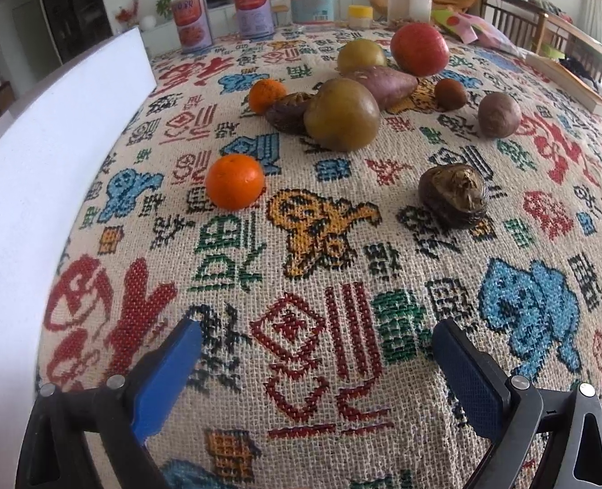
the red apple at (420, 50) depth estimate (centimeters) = 22
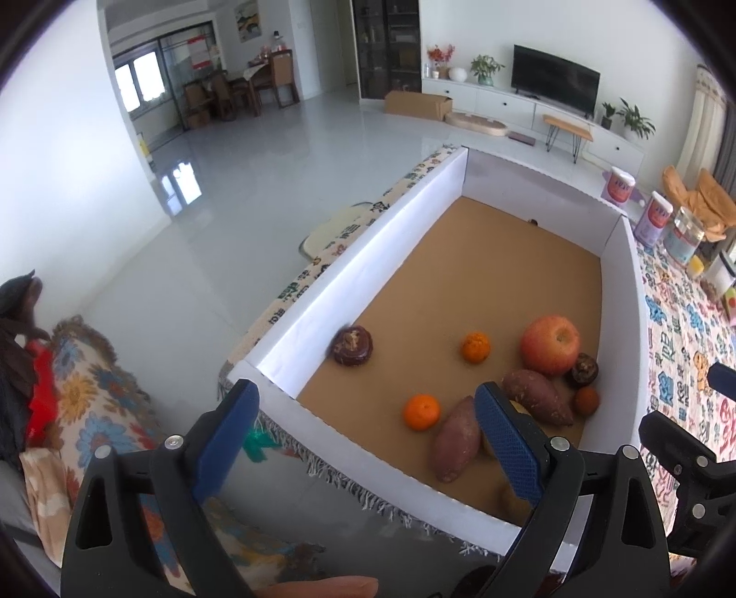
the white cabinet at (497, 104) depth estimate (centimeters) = 199
